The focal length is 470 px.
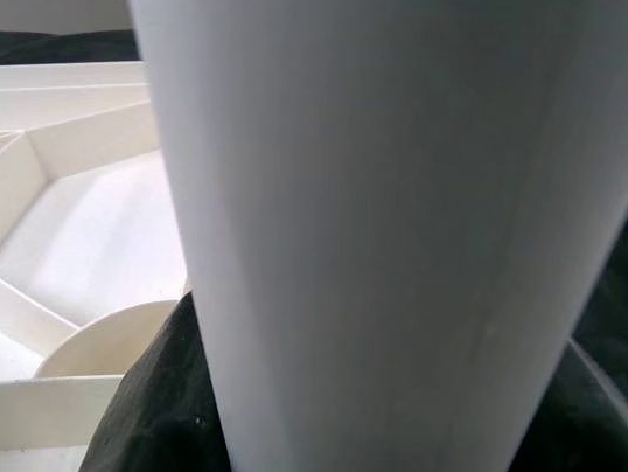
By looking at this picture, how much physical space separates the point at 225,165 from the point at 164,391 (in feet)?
0.106

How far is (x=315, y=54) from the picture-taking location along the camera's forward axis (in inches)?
1.52

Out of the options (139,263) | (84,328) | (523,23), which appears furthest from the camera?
(139,263)

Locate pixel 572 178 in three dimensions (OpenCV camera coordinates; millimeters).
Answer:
(25, -6, 46)

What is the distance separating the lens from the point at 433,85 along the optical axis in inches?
1.56

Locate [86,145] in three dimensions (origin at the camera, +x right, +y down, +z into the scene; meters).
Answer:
(-0.149, -0.059, 0.304)

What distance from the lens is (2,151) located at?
266 millimetres

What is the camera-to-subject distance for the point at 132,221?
0.895ft

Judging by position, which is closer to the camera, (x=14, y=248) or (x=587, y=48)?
(x=587, y=48)

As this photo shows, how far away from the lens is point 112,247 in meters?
0.256

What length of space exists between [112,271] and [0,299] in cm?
5.0

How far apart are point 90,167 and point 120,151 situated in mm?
22

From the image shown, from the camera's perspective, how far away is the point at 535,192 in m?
0.046

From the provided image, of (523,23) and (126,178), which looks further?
(126,178)

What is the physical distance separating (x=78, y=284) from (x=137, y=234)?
43 mm

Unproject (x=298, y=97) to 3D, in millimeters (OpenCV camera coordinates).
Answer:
(-1, -12, 40)

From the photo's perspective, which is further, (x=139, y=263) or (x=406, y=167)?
(x=139, y=263)

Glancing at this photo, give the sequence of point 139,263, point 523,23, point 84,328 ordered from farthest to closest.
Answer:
point 139,263
point 84,328
point 523,23

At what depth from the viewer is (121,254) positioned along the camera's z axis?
0.251 metres

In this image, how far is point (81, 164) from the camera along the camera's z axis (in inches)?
12.14

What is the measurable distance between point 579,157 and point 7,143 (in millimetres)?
316

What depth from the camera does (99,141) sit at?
307 mm
